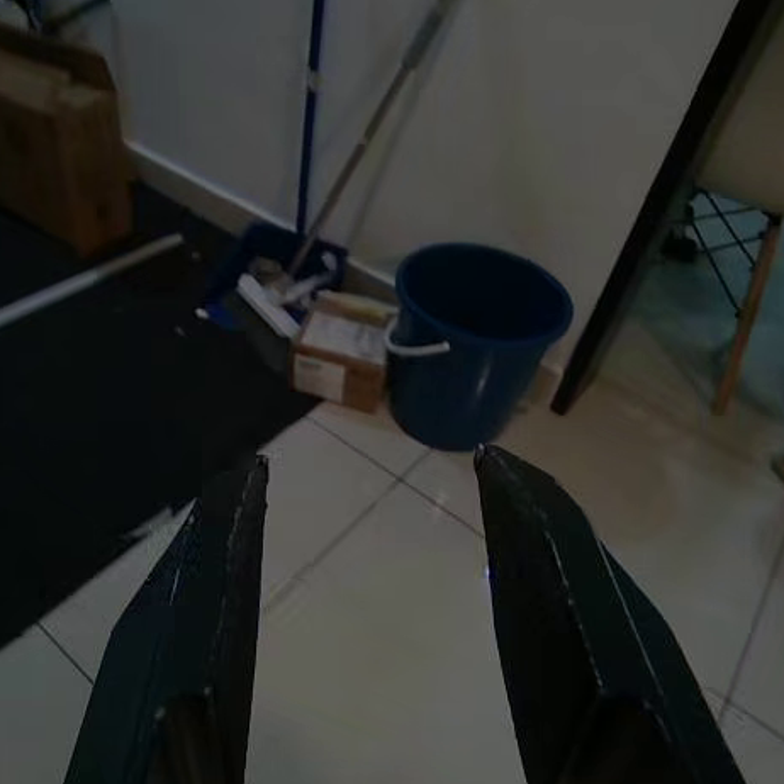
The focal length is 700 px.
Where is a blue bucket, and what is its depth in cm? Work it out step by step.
Pixel: (440, 397)
Edges: (401, 303), (529, 386)
Apparent size = √((529 - 401)² + (386 - 303)²) = 153 px
Physical size ≈ 23.4 cm
Distance from the camera = focal length × physical size / apparent size = 700 × 23.4 / 153 = 107.1 cm
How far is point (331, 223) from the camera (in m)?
1.352
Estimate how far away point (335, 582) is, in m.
0.945
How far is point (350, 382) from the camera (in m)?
1.144
